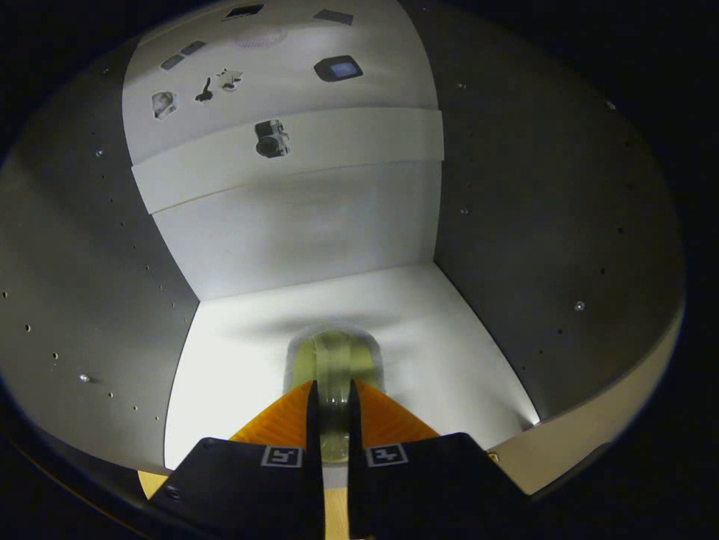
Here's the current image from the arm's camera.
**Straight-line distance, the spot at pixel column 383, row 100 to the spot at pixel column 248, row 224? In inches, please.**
8.3

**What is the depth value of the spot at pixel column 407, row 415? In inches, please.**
3.8

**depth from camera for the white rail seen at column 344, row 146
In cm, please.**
21.5

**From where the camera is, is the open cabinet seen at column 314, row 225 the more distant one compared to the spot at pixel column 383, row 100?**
yes

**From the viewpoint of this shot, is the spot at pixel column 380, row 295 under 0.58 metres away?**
yes

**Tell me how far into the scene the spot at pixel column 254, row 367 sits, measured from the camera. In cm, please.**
20.6

